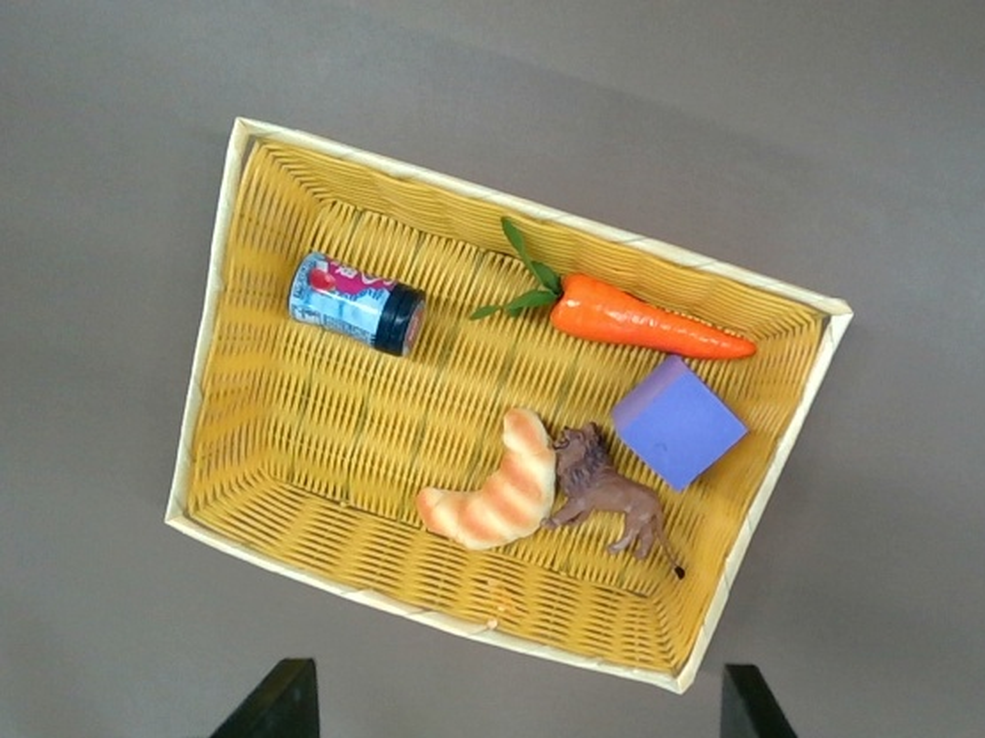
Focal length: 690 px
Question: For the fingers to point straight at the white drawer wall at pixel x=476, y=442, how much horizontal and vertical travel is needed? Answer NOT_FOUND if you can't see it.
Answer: NOT_FOUND

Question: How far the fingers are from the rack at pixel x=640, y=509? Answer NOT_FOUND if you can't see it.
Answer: NOT_FOUND

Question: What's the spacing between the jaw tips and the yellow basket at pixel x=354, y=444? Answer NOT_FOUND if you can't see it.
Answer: Roughly 38.6 cm.

